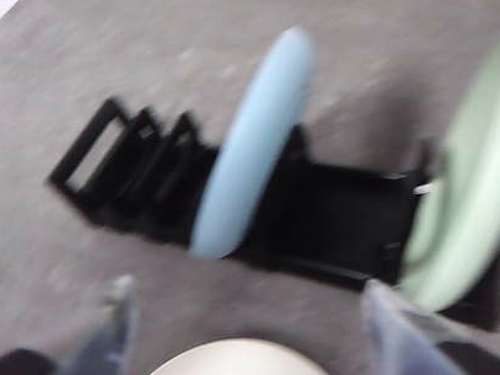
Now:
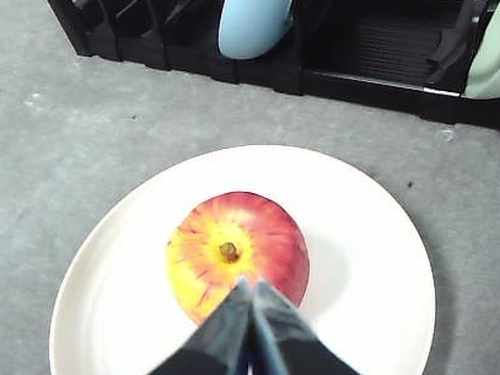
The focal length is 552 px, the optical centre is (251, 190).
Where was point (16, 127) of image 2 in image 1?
[42, 304]
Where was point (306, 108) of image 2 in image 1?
[277, 285]
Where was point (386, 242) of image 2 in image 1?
out of view
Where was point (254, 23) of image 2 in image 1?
[221, 248]
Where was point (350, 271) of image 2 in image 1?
out of view
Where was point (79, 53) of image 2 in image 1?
[89, 225]
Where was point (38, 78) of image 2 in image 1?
[57, 251]
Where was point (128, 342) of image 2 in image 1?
out of view
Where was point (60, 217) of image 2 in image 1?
out of view
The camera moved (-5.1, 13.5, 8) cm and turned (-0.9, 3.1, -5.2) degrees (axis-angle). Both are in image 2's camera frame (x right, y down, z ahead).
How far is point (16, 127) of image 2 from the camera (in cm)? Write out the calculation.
Same point in image 1: (42, 304)
Lens distortion: small
Corrected for the turn = (42, 304) rotated by (0.9, -3.1, 5.2) degrees = (-2, 276)
Shift in y = 276 − 127 = 149 px
Pixels from centre = 276 − 190 = 86 px
Depth = (focal length × move down − pixels from centre × move ahead) ÷ shift = (552 × 13.5 − 86 × 8) ÷ 149 = (7452 − 688) ÷ 149 = 6764 ÷ 149 = 45.4 cm
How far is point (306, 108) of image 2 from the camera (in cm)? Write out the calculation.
Same point in image 1: (277, 285)
Lens distortion: small
Corrected for the turn = (277, 285) rotated by (0.9, -3.1, 5.2) degrees = (239, 277)
Shift in y = 277 − 108 = 169 px
Pixels from centre = 277 − 190 = 87 px
Depth = (focal length × move down − pixels from centre × move ahead) ÷ shift = (552 × 13.5 − 87 × 8) ÷ 169 = (7452 − 696) ÷ 169 = 6756 ÷ 169 = 40.0 cm
